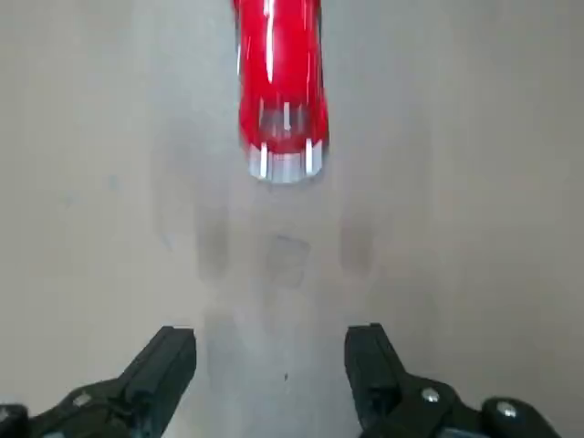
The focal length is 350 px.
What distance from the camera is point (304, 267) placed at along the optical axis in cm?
20.6

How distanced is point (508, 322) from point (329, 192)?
0.438ft

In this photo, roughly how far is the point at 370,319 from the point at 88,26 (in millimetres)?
229

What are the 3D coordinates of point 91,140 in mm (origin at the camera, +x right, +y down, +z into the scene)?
(-114, -46, 197)

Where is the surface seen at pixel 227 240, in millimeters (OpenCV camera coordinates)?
(-39, 10, 204)

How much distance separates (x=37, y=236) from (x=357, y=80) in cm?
20.3

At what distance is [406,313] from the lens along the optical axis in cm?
20.9

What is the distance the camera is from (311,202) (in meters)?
0.20

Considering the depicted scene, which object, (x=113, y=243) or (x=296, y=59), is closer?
(x=296, y=59)

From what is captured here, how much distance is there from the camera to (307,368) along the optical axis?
21.2cm

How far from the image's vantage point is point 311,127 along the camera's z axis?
184mm

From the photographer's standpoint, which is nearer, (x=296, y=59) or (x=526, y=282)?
(x=296, y=59)

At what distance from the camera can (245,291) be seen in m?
0.21

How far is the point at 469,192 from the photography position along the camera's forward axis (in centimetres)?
20.3

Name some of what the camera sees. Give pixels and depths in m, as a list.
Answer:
- car (280, 86): 0.167 m

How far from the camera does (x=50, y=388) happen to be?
21.1cm

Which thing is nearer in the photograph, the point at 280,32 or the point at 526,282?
the point at 280,32

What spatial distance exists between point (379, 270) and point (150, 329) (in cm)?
14.0
